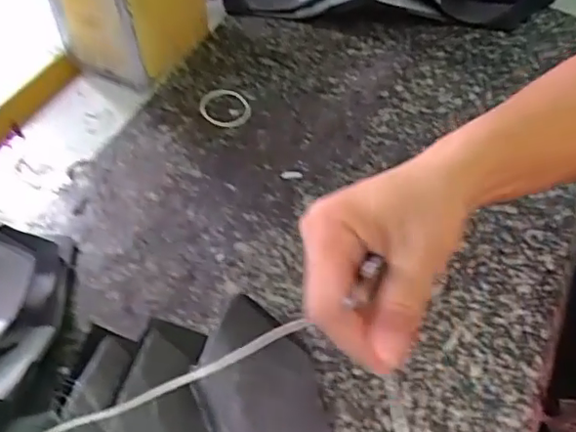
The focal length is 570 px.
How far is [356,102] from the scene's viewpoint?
507 millimetres

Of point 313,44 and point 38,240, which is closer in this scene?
point 38,240

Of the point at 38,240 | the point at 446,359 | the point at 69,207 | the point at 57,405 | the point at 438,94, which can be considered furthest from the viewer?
the point at 438,94

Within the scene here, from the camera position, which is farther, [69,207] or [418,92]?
[418,92]

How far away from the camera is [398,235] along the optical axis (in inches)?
9.66

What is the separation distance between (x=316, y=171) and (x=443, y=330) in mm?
165

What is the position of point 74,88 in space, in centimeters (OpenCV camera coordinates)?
(-22.3, -13.3, 59.9)

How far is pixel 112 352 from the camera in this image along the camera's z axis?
33.0 centimetres

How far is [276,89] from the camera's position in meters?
0.537

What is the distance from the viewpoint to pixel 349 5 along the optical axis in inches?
22.13

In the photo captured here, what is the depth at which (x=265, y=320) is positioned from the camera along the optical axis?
1.154 ft

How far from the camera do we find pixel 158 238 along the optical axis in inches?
17.05

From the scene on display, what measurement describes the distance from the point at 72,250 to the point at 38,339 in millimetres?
87

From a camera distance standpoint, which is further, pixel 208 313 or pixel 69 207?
pixel 69 207

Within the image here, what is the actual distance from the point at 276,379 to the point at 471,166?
17.0 centimetres

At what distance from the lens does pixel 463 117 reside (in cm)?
48.9

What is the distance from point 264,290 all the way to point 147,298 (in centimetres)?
8.2

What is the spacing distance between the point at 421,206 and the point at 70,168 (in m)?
0.373

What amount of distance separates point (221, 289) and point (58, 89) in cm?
33.1

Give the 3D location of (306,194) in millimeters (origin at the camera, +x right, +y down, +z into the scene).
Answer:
(14, -17, 450)

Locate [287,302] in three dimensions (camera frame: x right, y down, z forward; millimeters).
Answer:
(0, 59, 390)

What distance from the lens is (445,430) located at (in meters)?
0.329

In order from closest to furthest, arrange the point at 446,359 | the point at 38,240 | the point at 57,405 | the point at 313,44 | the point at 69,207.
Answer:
1. the point at 57,405
2. the point at 446,359
3. the point at 38,240
4. the point at 69,207
5. the point at 313,44
